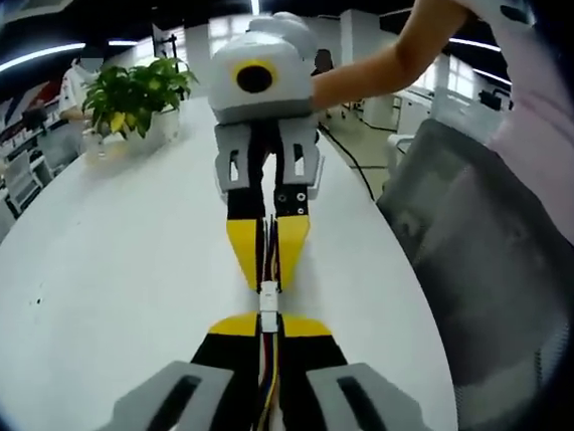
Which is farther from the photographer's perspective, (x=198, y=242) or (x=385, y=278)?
(x=198, y=242)

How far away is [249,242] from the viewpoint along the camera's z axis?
0.133 metres

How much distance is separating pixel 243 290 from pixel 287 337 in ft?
0.511

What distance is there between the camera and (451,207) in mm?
221

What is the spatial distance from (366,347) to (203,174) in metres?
0.427

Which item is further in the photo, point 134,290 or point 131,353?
point 134,290

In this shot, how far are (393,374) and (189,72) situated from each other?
86.1 cm

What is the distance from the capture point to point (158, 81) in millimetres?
436

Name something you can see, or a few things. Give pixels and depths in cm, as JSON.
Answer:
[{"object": "white connector", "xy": [269, 298], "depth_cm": 12.4}, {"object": "potted plant", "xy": [134, 96], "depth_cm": 41.7}, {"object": "white table", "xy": [105, 266], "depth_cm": 22.6}]

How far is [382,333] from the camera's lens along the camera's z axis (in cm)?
18.2

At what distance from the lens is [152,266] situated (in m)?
0.239

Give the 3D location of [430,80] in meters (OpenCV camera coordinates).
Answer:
(3.772, -3.405, 3.664)

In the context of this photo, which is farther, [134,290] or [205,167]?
[205,167]

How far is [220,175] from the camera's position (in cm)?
14.7

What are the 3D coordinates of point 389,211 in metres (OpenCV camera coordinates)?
(0.173, -0.006, 0.329)

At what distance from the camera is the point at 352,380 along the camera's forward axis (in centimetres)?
4.8

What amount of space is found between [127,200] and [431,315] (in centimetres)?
56.2

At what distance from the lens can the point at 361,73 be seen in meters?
0.252
